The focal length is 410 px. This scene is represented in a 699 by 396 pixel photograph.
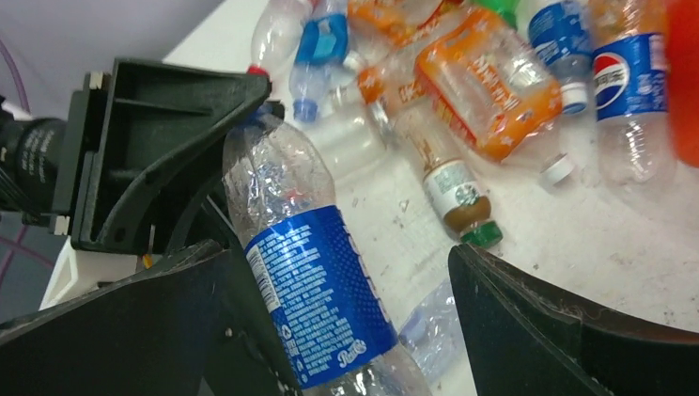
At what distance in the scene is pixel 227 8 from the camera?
26.13 inches

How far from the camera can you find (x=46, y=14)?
555 mm

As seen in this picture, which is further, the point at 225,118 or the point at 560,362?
the point at 225,118

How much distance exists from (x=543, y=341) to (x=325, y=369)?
12.3 cm

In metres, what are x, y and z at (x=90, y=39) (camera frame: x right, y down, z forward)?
(-0.397, -0.243, 0.613)

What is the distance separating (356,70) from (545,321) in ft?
1.60

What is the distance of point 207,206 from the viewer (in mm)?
540

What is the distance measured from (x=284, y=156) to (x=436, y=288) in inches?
10.12

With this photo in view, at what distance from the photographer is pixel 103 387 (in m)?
0.07

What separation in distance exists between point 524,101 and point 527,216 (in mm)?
122

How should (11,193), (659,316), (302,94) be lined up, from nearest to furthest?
1. (11,193)
2. (659,316)
3. (302,94)

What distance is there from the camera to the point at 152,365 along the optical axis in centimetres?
9.2

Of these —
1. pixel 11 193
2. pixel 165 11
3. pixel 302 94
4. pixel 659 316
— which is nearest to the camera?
pixel 11 193

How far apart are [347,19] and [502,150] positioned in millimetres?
276

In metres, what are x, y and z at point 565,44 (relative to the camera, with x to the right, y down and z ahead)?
(0.223, -0.158, 0.420)

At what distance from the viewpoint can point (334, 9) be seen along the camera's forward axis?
1.781 ft

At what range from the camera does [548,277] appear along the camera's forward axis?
41.3 cm

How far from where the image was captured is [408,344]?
15.92 inches

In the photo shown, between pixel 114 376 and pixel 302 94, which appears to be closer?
pixel 114 376

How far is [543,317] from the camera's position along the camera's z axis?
0.08 m

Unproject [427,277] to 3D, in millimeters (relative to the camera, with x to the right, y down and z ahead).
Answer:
(85, 87, 446)

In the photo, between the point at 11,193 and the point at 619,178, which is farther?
the point at 619,178

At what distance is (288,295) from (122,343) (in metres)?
0.11
